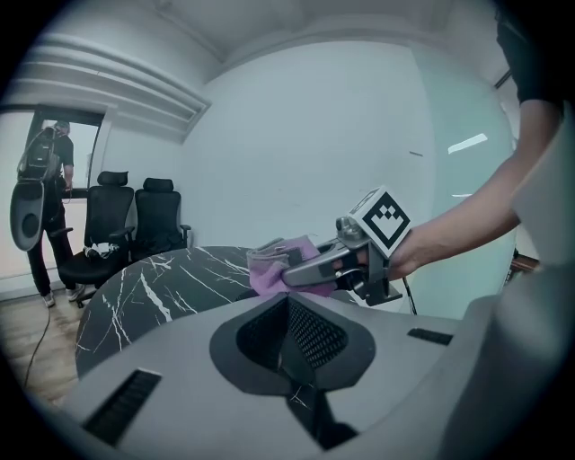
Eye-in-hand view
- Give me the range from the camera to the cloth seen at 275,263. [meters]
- approximately 0.192 m
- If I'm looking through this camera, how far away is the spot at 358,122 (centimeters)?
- approximately 61.4 cm
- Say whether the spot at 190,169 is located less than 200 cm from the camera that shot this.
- yep
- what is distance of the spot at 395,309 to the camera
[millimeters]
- approximately 555 mm
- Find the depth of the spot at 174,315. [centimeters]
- approximately 22.3 cm
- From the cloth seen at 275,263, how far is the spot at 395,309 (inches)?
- approximately 31.8 in
